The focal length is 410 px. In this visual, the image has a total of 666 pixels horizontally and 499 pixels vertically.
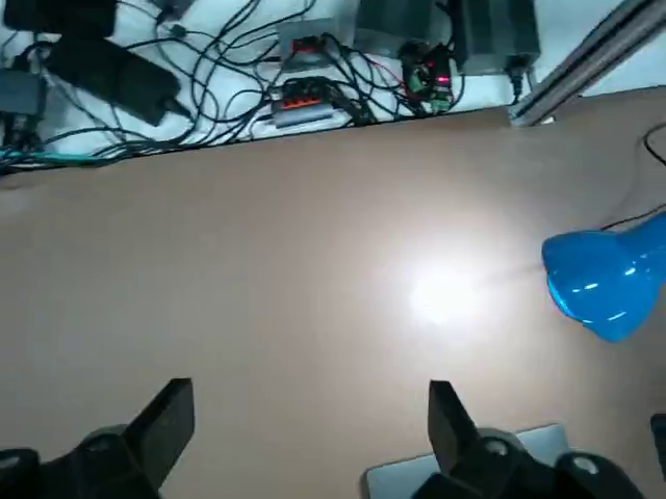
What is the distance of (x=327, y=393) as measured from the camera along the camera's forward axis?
59.2cm

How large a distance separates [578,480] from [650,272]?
0.34 m

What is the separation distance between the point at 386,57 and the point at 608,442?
2.299ft

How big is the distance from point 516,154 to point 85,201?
681 mm

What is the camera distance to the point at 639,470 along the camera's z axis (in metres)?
0.60

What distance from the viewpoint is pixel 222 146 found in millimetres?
631

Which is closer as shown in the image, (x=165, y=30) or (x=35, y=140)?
(x=35, y=140)

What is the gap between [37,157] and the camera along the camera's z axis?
59.6 centimetres

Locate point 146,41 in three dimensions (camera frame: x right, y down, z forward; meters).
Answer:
(-0.306, -0.347, 0.648)

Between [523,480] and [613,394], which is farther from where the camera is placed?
[613,394]

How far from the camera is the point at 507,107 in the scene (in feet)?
2.18

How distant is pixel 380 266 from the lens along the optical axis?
620mm

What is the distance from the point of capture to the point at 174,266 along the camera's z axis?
1.978 feet

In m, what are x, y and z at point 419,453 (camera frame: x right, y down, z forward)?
(0.124, 0.291, 0.588)

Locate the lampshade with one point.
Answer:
(605,282)

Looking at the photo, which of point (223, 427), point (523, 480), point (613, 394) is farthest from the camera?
point (613, 394)

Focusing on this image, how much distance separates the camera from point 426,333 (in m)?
0.61

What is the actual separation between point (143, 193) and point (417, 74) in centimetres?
47.8
